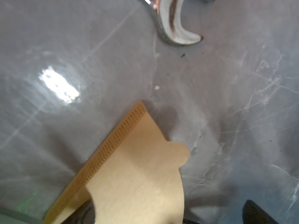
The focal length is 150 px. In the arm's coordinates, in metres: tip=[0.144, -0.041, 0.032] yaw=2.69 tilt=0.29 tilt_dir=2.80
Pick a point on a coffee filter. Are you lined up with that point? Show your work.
Coffee filter: pixel (136, 177)
Where the gripper would land: (162, 194)
Gap right in the picture ≈ -0.016 m
Gap up in the picture ≈ 0.018 m
Picture right, in the arm's axes = (cos(yaw), sin(yaw)) = (cos(2.69), sin(2.69)) = (-0.900, 0.436)
Picture up, in the arm's axes = (-sin(yaw), cos(yaw)) = (-0.436, -0.900)
Move = gap right * picture right + gap up * picture up = -0.016 * (-0.900, 0.436) + 0.018 * (-0.436, -0.900) = (0.007, -0.023) m
Goal = tip + move = (0.144, -0.041) + (0.007, -0.023) = (0.151, -0.064) m
Distance to move = sqrt(0.007^2 + (-0.023)^2) = 0.024 m
Lined up (within 0.02 m)? 0.024 >= 0.02, so no
